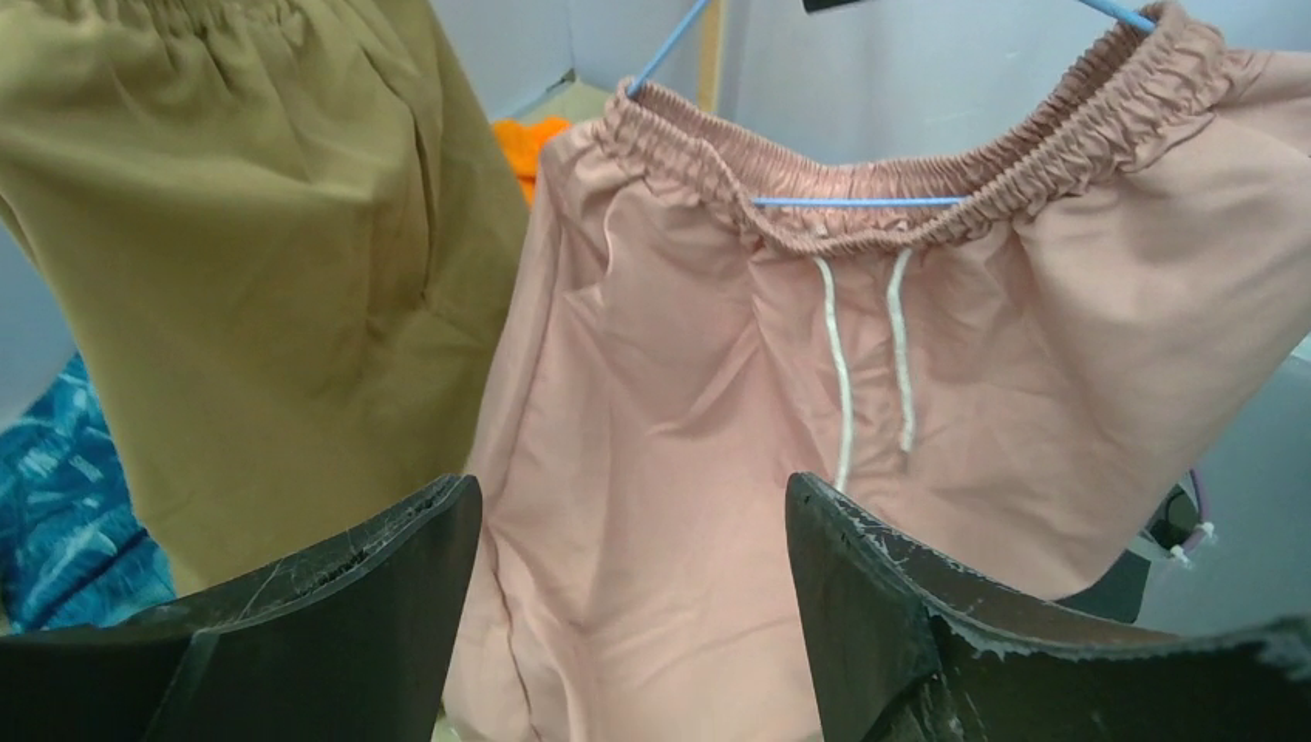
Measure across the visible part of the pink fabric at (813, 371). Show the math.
Real size ~ 39.0 cm
Edges: (490, 371), (1273, 371)
Size in pixels = 1273 - 490 = 783 px
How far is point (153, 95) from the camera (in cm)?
23.2
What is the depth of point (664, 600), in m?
0.485
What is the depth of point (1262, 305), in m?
0.249
